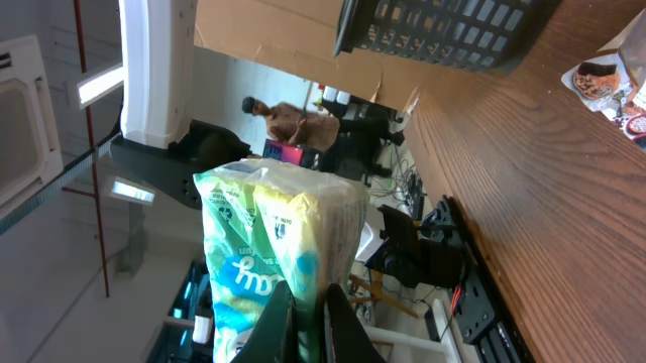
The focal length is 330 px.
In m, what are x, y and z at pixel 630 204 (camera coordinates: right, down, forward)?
(0.279, 0.022, 0.291)

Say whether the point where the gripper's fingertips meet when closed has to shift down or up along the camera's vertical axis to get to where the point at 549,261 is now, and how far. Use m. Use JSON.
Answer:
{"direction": "down", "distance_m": 0.055}

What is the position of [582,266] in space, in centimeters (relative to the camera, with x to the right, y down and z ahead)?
(25.8, 8.5, 31.8)

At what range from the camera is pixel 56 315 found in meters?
3.72

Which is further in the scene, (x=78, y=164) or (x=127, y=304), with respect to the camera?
(x=127, y=304)

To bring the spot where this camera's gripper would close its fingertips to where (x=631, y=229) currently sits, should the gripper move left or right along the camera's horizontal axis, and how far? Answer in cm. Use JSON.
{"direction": "right", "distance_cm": 27.3}

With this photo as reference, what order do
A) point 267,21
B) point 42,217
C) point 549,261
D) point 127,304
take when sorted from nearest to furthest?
point 549,261 < point 267,21 < point 42,217 < point 127,304

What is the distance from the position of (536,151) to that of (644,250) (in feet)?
0.58

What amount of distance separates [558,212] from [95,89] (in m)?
3.56

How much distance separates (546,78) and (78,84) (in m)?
3.47

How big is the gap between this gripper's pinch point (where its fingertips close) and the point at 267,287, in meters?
0.01

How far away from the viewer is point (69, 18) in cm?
298.5

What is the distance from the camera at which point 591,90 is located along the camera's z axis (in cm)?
33.2

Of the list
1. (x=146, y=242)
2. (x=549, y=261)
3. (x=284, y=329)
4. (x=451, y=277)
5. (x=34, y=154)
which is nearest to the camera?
(x=284, y=329)

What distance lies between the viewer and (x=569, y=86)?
34.8cm

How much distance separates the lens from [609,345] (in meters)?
0.28

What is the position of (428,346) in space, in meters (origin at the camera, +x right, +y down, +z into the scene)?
(0.527, 0.810, 1.582)

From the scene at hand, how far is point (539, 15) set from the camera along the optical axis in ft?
1.49

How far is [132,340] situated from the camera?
3.90 m

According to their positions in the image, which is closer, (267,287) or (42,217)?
(267,287)

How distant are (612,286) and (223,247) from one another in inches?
13.86

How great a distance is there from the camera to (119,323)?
13.225 ft

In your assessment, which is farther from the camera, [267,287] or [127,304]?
[127,304]

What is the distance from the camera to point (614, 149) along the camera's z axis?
0.32 metres

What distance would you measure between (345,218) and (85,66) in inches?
163.45

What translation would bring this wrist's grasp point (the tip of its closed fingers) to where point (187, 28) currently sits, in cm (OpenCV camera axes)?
(-12.2, -17.4, 20.4)

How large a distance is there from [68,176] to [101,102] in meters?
0.90
